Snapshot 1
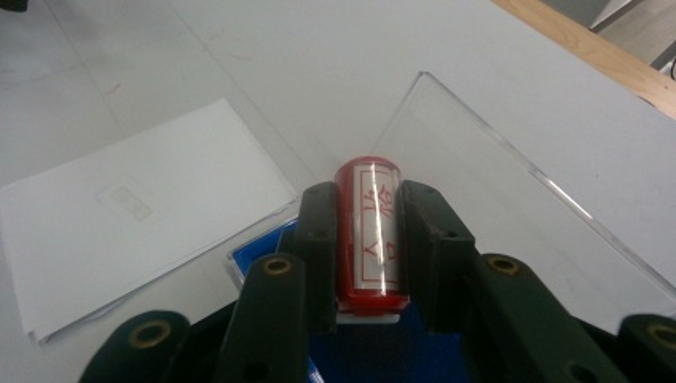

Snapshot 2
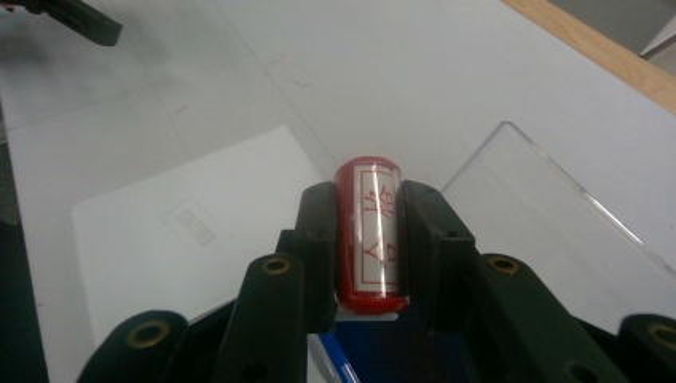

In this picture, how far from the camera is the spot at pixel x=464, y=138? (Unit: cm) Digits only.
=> 28.4
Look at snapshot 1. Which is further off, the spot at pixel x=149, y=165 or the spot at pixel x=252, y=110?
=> spot at pixel x=252, y=110
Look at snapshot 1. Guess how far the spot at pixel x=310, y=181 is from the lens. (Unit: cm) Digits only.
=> 23.8
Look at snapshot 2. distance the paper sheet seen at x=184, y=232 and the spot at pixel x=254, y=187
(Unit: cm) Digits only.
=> 5.3
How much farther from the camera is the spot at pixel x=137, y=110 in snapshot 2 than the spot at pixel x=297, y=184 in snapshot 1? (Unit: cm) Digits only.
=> 3.8
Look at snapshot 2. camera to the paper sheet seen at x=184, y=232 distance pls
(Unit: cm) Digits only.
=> 21.8
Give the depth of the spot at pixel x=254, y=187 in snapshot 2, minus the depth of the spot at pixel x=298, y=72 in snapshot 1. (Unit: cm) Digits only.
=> -5.5
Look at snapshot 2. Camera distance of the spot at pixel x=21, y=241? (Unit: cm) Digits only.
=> 22.0
